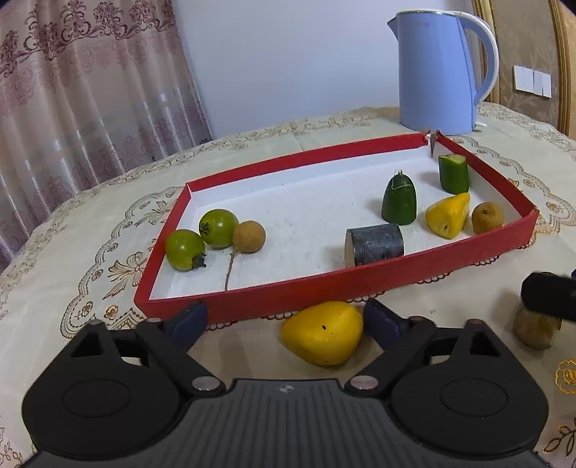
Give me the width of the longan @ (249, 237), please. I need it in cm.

2.7cm

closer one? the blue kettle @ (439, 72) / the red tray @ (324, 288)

the red tray

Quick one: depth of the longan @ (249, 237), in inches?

8.4in

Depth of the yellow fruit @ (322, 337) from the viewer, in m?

0.130m

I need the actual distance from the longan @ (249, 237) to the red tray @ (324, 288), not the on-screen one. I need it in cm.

8.4cm

